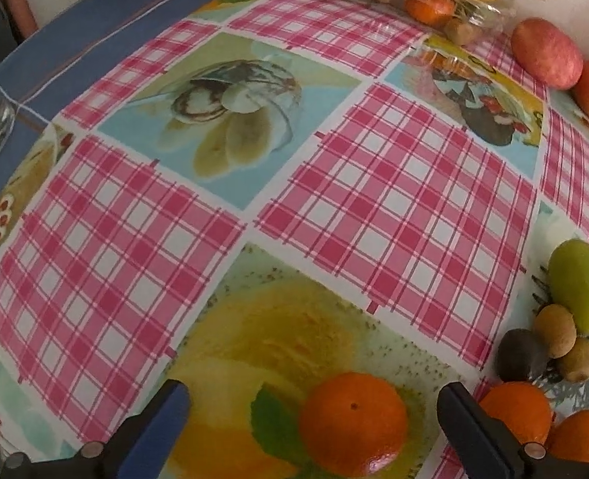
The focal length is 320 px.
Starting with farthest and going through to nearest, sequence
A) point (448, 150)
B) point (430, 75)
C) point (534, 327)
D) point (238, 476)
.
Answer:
point (430, 75) > point (448, 150) > point (534, 327) > point (238, 476)

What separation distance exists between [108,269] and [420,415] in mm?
150

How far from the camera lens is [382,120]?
6.47 inches

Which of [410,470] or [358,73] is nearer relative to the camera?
[410,470]

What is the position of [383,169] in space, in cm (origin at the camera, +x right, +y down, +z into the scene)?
(4.4, -3.6, 15.1)

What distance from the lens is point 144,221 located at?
0.135m

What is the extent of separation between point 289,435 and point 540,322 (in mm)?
125

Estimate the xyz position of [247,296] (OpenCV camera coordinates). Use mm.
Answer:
(-19, 22, 124)

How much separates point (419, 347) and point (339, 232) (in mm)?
60

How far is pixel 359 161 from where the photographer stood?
0.500ft

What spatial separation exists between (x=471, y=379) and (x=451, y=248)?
6.2 cm

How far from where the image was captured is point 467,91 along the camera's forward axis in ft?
0.599

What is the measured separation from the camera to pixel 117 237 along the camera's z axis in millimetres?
131

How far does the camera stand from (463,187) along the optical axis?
151mm

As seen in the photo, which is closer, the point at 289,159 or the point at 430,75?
the point at 289,159

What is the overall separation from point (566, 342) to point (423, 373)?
0.076 m

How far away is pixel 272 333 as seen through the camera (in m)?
0.119

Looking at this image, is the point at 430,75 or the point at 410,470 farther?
the point at 430,75

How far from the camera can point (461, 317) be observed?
0.124 metres

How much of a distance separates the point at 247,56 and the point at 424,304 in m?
0.181

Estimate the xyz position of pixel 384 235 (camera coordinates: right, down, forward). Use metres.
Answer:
(0.040, -0.002, 0.137)

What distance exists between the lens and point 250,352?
0.116m

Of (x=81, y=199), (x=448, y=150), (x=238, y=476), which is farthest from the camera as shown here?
(x=448, y=150)
